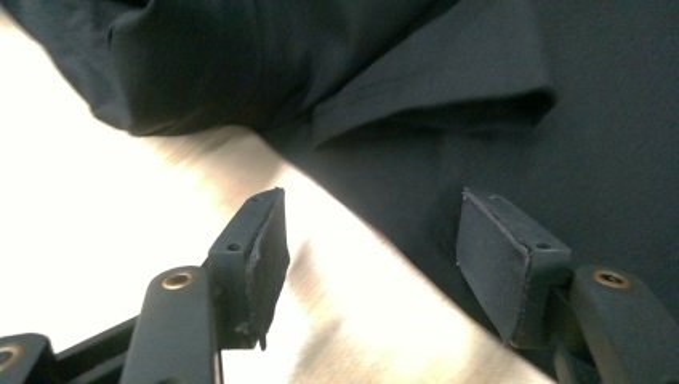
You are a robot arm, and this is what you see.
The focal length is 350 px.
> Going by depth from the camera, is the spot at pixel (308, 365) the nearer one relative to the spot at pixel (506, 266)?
no
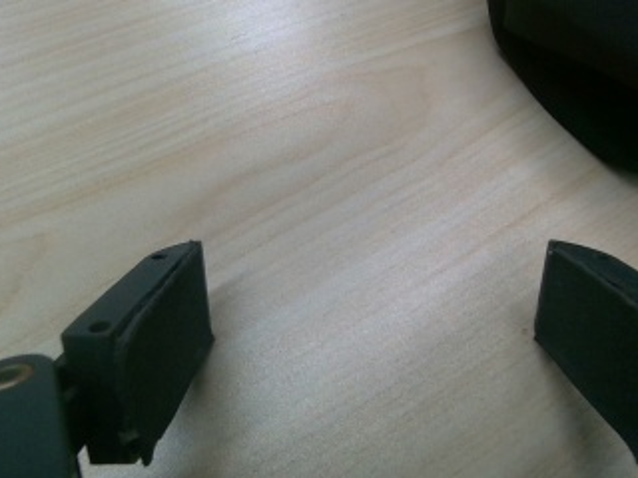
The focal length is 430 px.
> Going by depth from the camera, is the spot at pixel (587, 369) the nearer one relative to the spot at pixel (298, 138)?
yes
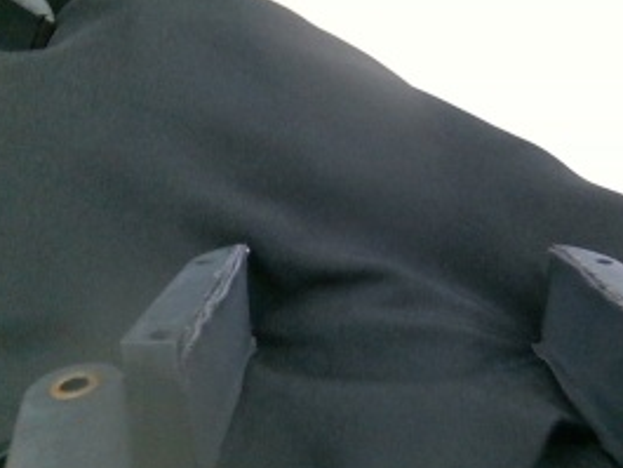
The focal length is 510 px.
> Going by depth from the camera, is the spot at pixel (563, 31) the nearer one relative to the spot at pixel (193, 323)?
no
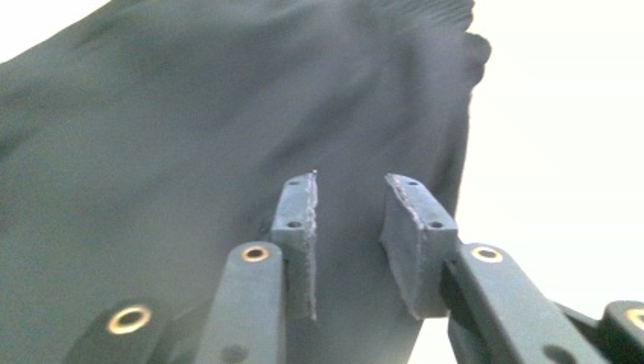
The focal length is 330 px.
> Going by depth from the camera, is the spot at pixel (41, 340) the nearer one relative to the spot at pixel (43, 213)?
yes
